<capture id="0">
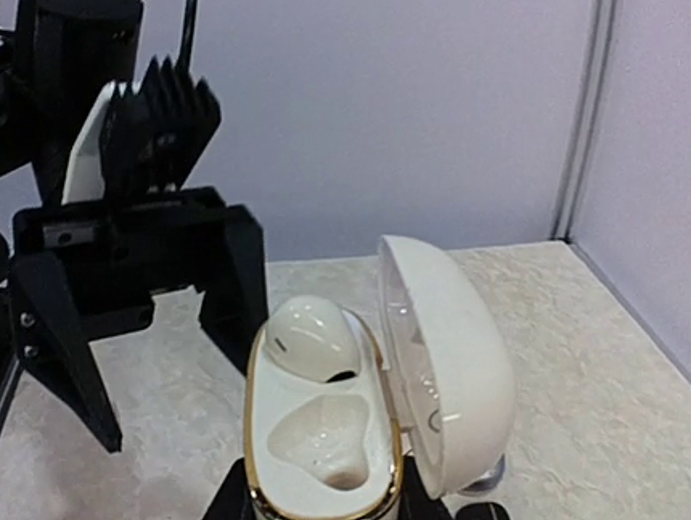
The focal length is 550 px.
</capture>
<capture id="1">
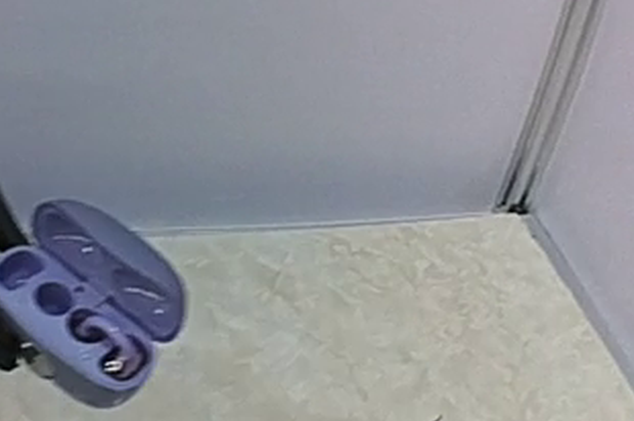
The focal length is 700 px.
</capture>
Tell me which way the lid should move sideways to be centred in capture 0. left
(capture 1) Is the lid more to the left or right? left
